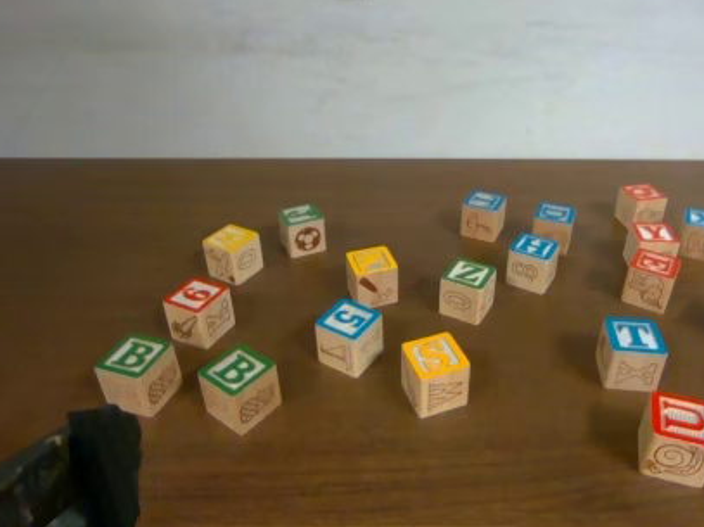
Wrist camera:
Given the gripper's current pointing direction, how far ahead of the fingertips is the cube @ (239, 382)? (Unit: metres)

roughly 0.158 metres

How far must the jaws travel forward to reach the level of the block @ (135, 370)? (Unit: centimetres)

roughly 16.5 centimetres

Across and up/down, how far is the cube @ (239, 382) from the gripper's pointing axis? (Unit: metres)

left 0.092 metres, down 0.126 metres

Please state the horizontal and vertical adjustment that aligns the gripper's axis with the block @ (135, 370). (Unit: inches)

left 5.9 inches, down 4.9 inches

